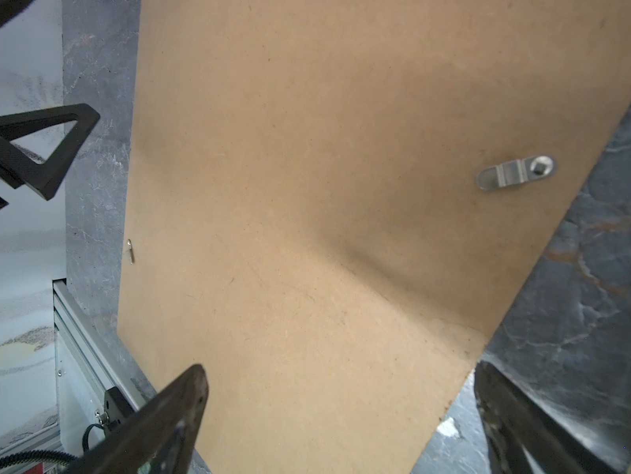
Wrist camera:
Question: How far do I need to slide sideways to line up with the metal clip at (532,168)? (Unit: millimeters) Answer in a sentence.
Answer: To line the gripper up with the metal clip at (532,168), it needs to move 68 millimeters right.

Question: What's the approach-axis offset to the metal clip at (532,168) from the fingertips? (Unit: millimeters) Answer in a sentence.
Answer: The approach depth from the fingertips to the metal clip at (532,168) is about 29 millimeters.

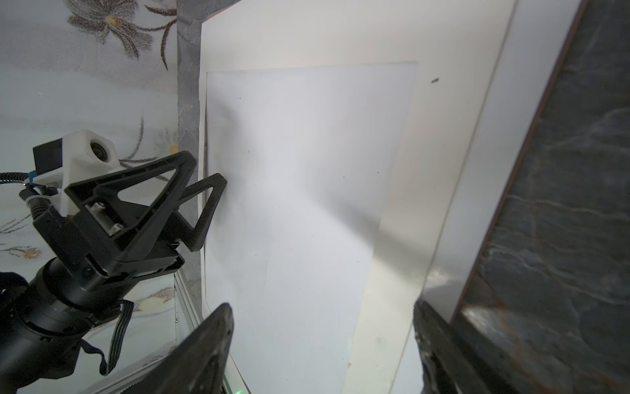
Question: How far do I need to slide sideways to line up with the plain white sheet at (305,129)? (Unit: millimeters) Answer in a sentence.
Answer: To line the gripper up with the plain white sheet at (305,129), it needs to move 9 millimeters left.

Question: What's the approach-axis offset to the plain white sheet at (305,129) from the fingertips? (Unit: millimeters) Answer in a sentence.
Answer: The approach depth from the fingertips to the plain white sheet at (305,129) is about 75 millimeters.

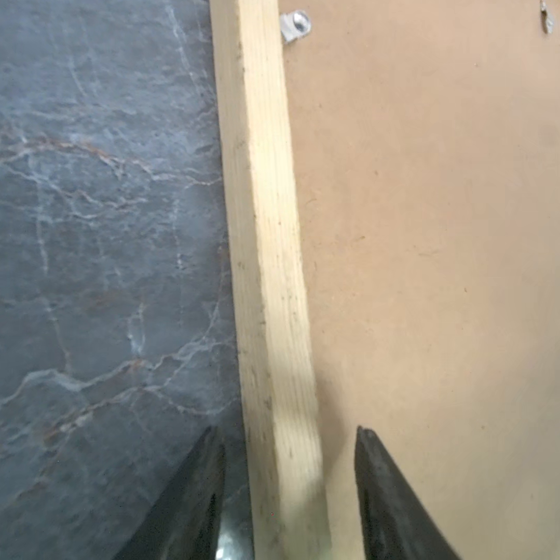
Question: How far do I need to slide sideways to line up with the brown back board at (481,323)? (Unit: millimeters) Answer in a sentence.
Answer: To line the gripper up with the brown back board at (481,323), it needs to move 86 millimeters right.

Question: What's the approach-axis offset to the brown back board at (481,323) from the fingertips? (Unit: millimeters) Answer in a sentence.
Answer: The approach depth from the fingertips to the brown back board at (481,323) is about 55 millimeters.

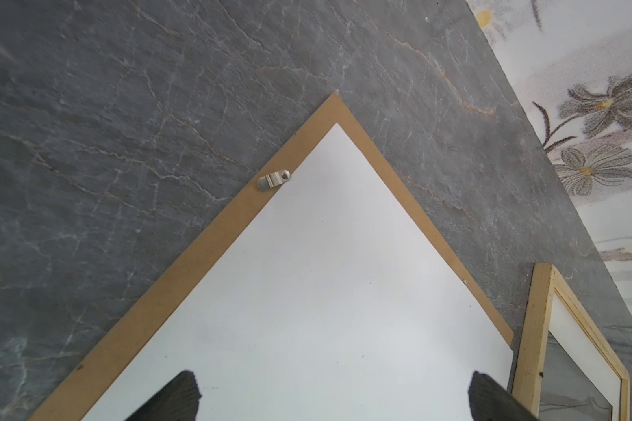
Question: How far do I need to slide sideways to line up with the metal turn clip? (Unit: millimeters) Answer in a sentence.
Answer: To line the gripper up with the metal turn clip, it needs to move 34 millimeters left.

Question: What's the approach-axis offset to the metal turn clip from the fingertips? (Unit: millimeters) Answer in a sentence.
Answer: The approach depth from the fingertips to the metal turn clip is about 102 millimeters.

